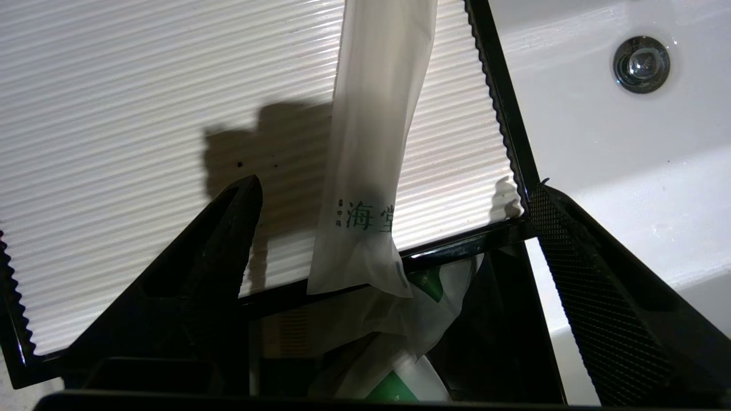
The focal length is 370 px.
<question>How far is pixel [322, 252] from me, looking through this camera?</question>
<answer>12.8 cm</answer>
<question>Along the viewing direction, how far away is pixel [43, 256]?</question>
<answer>14.3 cm</answer>
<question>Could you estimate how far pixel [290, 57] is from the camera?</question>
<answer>14.7 cm</answer>
